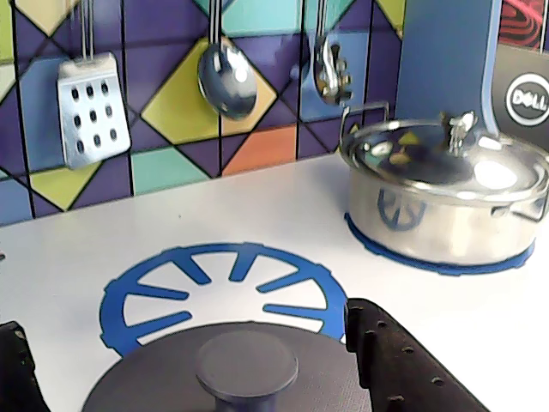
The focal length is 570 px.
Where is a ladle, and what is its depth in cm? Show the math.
Location: (227, 81)
Endpoints: (198, 72), (242, 52)
Size in pixels = sqrt((242 - 198)**2 + (72 - 52)**2) = 48 px
Real size ~ 2.7 cm
Distance = focal length * real size / size in pixels = 570 * 2.7 / 48 = 32.1 cm
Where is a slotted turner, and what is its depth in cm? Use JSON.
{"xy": [92, 108], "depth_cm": 27.0}
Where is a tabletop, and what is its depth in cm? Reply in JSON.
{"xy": [283, 215], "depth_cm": 30.9}
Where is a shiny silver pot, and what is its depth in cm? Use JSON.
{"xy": [442, 202], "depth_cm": 24.6}
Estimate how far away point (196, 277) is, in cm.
24.2
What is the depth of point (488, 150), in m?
0.283
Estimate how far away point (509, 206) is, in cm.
24.3
